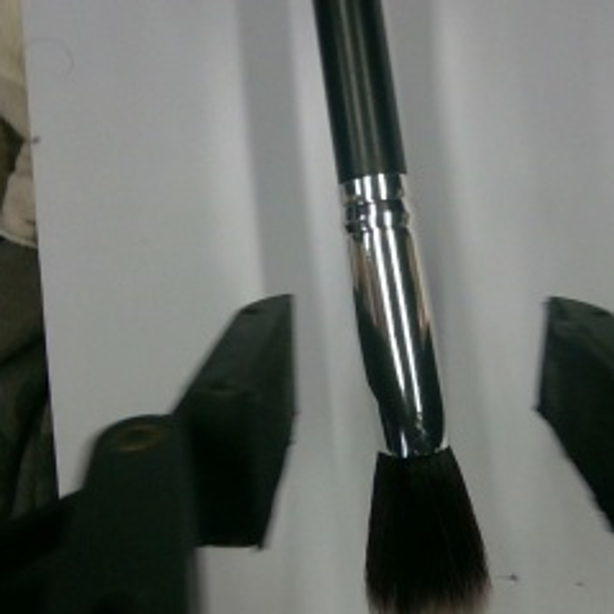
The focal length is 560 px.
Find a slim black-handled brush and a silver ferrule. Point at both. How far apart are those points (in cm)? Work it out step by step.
Slim black-handled brush: at (428, 576), depth: about 8.4 cm
Silver ferrule: at (390, 303), depth: about 8.7 cm
Gap across the image: about 4.2 cm
Depth gap = 8.7 - 8.4 = 0.3 cm
Straight-line distance = sqrt(gap across the image^2 + depth gap^2) = sqrt(4.2^2 + 0.3^2) = 4.2 cm
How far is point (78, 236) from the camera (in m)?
0.146
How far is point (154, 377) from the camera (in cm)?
14.8
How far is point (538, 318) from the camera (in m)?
0.145
